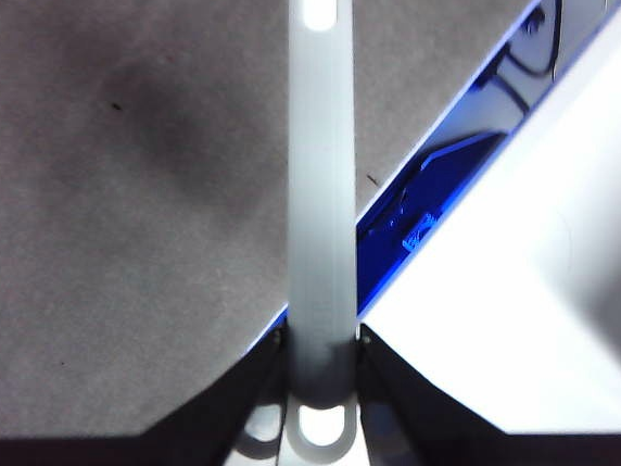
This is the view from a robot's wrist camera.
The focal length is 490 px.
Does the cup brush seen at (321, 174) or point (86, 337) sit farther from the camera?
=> Point (86, 337) is deeper.
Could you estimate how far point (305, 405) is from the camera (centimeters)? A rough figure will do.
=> It's about 12 centimeters away.
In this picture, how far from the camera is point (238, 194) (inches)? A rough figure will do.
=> About 12 inches.
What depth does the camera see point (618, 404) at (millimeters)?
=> 292 millimeters or so.
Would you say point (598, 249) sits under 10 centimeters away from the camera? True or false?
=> False.
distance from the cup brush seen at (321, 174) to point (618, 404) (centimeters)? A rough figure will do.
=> About 28 centimeters.
